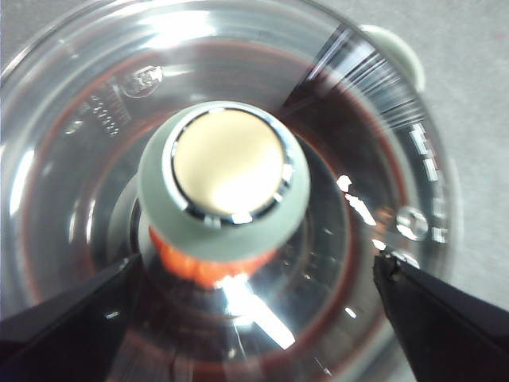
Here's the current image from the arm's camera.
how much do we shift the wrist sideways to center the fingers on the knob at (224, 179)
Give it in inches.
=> left 0.5 in
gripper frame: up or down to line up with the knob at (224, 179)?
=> up
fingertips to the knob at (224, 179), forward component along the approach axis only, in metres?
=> about 0.010 m
